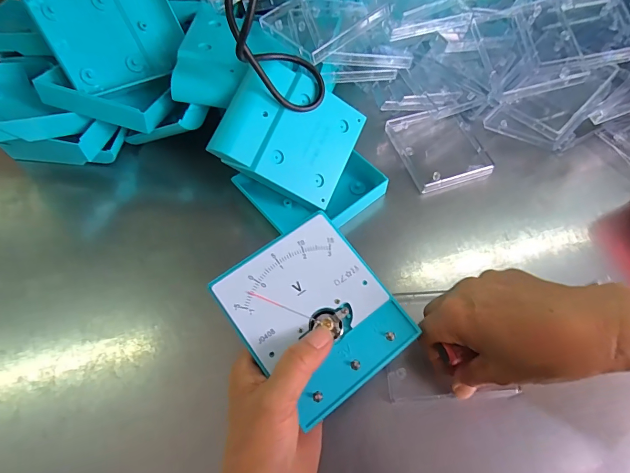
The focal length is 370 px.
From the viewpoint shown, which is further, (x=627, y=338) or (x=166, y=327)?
(x=166, y=327)

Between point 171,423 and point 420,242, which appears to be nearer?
point 171,423

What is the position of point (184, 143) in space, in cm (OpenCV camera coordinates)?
(-14.5, -10.5, 43.0)

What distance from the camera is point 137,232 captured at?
0.375 meters

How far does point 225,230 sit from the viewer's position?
1.228ft

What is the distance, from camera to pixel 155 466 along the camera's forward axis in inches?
10.60

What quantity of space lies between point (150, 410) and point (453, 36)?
44.8 cm

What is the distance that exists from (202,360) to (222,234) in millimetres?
122

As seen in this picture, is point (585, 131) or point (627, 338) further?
point (585, 131)

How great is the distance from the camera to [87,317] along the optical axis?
320 millimetres

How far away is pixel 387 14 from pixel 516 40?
0.144 meters

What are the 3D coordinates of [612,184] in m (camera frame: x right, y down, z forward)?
(0.314, -0.055, 0.371)

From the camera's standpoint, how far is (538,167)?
388mm

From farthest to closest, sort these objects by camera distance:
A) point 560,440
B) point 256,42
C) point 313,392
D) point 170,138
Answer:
point 170,138 → point 256,42 → point 560,440 → point 313,392

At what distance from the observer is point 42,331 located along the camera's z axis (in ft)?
1.034

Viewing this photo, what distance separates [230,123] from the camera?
1.068 feet

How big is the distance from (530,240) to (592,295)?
0.506ft

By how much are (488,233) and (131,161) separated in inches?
14.94

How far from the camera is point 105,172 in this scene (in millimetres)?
407

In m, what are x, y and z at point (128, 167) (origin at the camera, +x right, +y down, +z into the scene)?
(-0.200, -0.074, 0.417)

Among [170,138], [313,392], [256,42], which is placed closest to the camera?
[313,392]

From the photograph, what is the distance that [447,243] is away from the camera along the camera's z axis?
1.131 feet

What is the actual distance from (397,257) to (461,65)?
23.7cm
